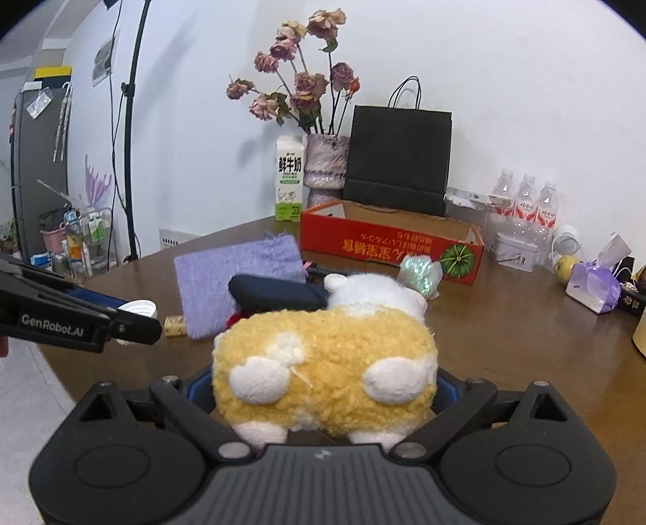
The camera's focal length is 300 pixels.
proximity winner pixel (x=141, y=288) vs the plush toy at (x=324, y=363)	The plush toy at (x=324, y=363)
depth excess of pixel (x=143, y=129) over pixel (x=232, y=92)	47 centimeters
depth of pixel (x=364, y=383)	9 centimeters
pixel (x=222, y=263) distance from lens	31 centimeters
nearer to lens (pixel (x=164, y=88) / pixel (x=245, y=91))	Pixel (x=245, y=91)
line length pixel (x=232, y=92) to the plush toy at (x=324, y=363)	85 centimeters
